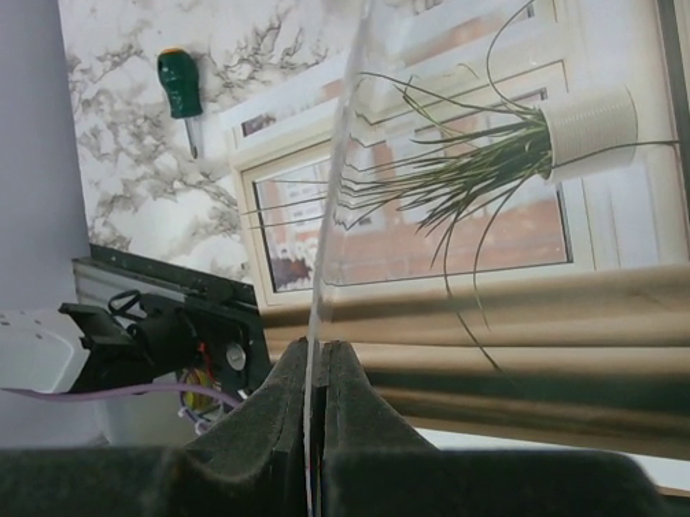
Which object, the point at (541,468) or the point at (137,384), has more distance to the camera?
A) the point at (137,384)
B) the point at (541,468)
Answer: A
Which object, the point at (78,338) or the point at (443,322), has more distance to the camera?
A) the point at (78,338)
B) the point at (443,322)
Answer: A
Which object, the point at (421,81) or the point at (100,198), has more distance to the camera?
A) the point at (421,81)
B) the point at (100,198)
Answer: B
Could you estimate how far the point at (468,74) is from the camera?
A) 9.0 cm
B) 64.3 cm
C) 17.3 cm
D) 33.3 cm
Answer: D
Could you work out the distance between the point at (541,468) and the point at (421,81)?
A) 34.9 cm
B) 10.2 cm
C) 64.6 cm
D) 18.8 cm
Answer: A
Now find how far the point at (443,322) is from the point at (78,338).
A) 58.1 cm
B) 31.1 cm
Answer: B
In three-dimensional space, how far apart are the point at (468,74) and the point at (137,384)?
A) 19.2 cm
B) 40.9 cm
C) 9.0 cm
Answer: B
